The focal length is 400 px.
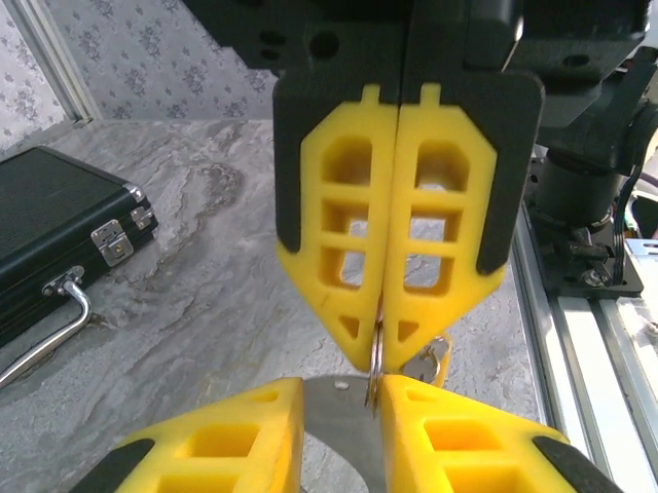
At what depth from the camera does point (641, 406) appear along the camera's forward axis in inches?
9.77

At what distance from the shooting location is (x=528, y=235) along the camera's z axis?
36.8 cm

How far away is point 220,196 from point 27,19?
515 mm

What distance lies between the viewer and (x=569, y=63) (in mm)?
98

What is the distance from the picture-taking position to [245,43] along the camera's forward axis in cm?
9.5

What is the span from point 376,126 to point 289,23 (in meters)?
0.031

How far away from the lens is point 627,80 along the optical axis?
0.847 ft

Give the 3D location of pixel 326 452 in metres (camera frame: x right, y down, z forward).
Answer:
(-0.005, 0.125, 0.244)

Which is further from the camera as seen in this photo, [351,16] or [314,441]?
[314,441]

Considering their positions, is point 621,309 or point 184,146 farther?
point 184,146

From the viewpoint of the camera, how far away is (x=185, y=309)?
0.343m

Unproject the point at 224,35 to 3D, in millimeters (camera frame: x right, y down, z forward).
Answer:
(-25, -49, 92)

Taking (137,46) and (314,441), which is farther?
(137,46)

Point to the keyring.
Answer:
(377,359)

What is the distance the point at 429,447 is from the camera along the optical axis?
0.062 meters

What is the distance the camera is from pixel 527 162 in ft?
0.250

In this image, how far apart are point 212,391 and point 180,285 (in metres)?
0.119

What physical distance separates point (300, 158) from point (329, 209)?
0.042 feet
